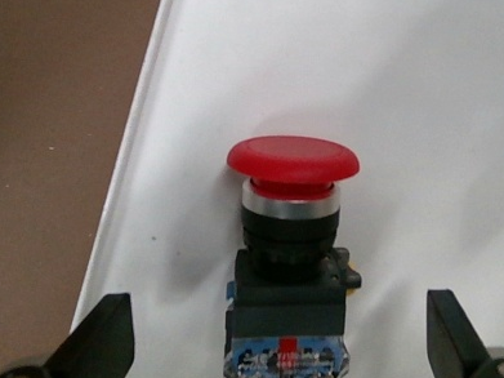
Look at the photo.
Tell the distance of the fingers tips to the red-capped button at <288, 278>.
1.1in
